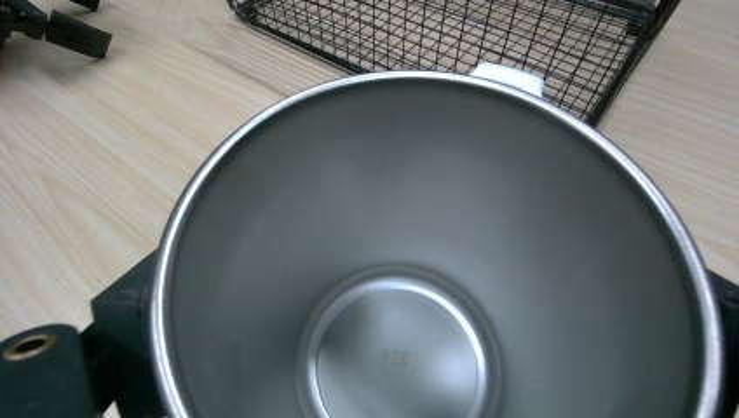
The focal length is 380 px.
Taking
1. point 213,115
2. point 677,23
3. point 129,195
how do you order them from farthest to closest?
point 677,23
point 213,115
point 129,195

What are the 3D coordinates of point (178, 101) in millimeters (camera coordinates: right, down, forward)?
(-143, -82, 285)

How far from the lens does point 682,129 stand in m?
0.257

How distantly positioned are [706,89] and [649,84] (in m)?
0.039

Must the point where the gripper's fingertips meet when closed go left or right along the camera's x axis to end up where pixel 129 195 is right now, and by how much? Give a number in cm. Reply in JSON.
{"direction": "left", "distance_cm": 15.7}

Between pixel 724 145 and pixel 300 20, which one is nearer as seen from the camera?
pixel 724 145

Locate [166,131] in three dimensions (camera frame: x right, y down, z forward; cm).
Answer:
(-14.3, -5.6, 26.6)

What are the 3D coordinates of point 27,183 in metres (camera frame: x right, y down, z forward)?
(-0.219, -0.017, 0.241)

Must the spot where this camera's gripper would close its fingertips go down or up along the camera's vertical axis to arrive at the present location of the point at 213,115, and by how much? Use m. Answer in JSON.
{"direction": "up", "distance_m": 0.077}

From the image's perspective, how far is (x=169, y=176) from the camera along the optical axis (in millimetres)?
242

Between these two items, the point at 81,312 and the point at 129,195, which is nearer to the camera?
the point at 81,312

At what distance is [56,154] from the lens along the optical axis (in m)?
0.256

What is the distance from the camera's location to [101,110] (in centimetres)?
28.1

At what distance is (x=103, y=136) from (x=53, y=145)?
1.32 inches

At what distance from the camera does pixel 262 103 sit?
0.920 feet

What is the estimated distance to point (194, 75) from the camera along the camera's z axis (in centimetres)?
30.4

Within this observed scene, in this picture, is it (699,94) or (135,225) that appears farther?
(699,94)

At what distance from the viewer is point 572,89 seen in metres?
0.280

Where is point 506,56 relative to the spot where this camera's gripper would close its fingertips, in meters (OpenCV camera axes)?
(0.100, -0.129, 0.184)

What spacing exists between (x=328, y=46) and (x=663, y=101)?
0.260m

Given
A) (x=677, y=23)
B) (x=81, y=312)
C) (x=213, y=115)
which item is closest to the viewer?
(x=81, y=312)

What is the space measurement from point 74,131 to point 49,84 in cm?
7.2

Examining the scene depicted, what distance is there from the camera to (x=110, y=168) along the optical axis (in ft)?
0.810

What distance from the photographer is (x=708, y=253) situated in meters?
0.204

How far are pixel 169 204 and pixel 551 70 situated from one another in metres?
0.288

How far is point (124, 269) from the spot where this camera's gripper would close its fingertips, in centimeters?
17.0

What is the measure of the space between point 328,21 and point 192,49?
122mm
